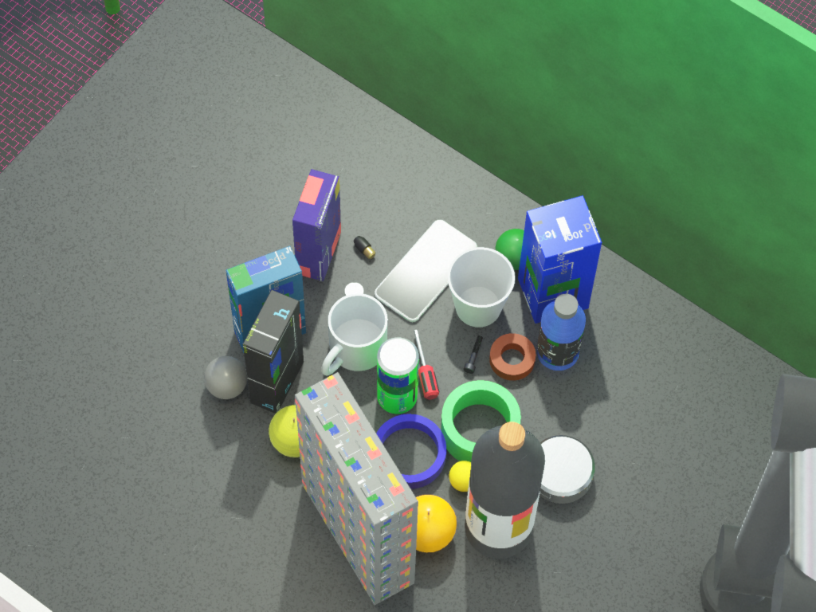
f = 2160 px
Prompt: the camera and the bottle at (561, 333) less than 110 centimeters apart? Yes or no?
Response: No

Prompt: please estimate depth for the box at (273, 351)
Report lengths in centimeters.
Response: 269 centimeters

Prompt: What distance is the spot at pixel (213, 438) from the camera at? Report lengths in centimeters.
Response: 284 centimeters

Prompt: Please compare the plug at (364, 247) and the spot at pixel (351, 467) and say which is nearer to the camera.
Response: The spot at pixel (351, 467)

Prompt: Find the distance between the spot at pixel (241, 344) and the camera. Report lengths in centimeters.
Response: 288 centimeters

